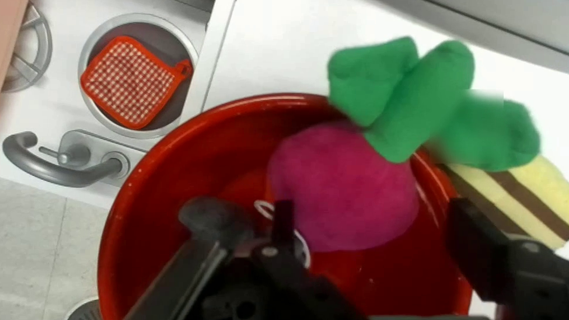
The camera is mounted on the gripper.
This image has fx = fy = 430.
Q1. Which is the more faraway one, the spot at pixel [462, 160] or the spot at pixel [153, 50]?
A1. the spot at pixel [153, 50]

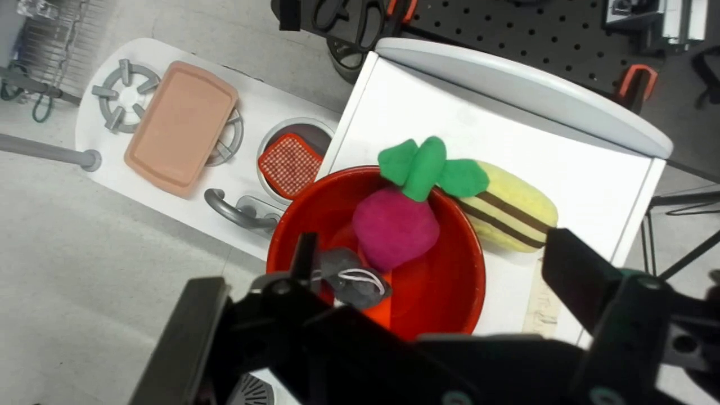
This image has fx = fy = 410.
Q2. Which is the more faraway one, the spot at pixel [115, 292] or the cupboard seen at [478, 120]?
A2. the spot at pixel [115, 292]

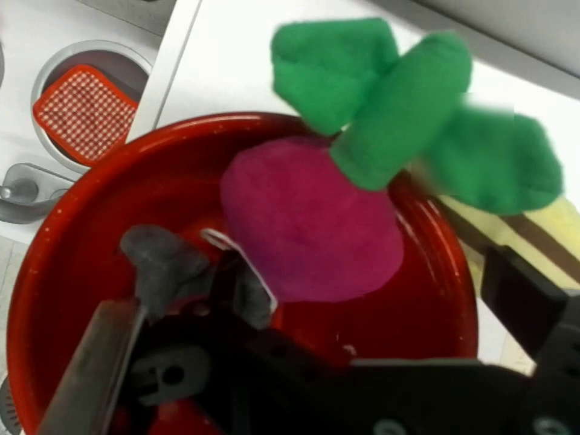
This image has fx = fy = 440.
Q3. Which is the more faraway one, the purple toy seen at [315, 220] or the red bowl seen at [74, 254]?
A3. the red bowl

